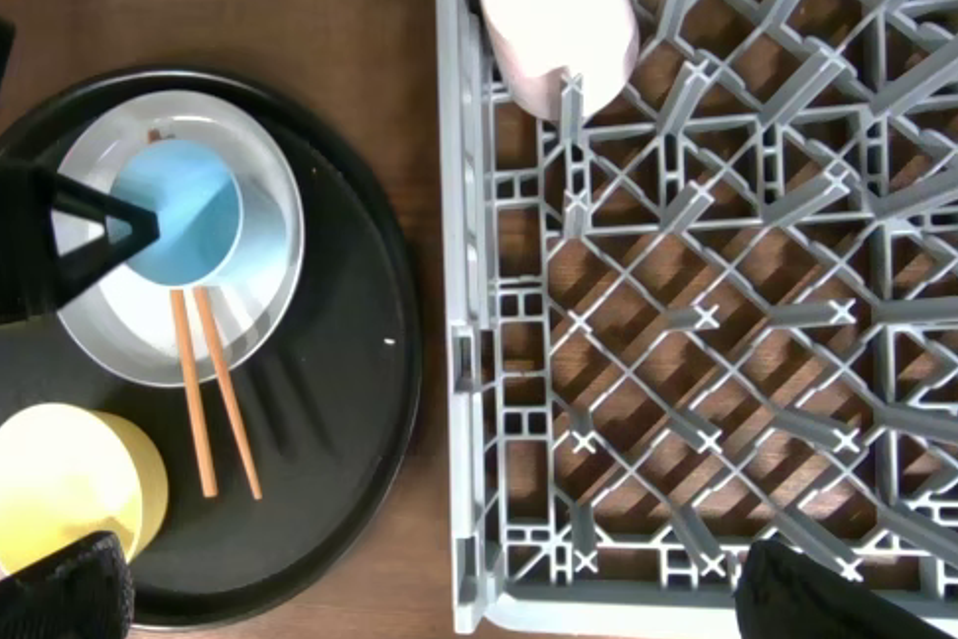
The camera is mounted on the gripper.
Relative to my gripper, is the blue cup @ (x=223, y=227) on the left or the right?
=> Left.
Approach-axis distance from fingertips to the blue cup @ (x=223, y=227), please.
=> 249 mm.
